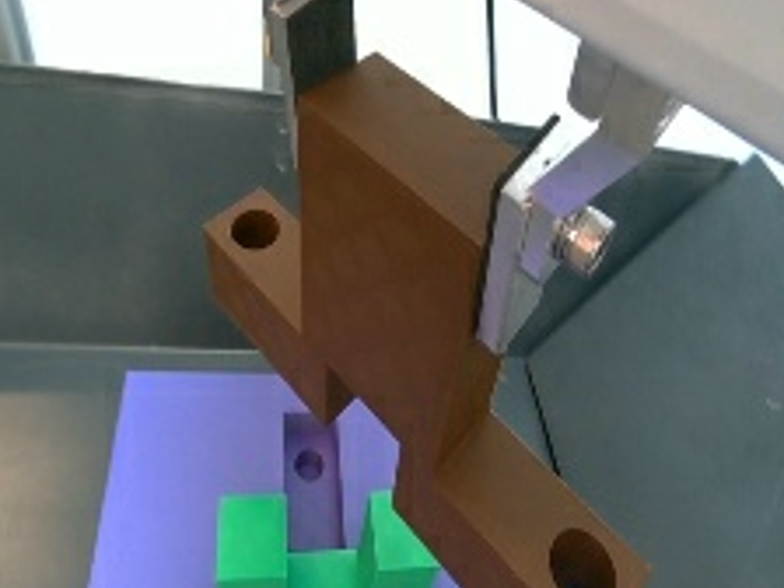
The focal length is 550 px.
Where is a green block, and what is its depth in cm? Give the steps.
Position in the image: (253, 547)
Endpoints: (218, 568), (285, 568)
Size in pixels = 285 − 218 = 67 px
True size ≈ 2.8 cm
Distance = focal length × true size / size in pixels = 550 × 2.8 / 67 = 23.0 cm
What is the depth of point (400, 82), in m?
0.148
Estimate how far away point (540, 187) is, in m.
0.102
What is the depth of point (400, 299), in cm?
14.3
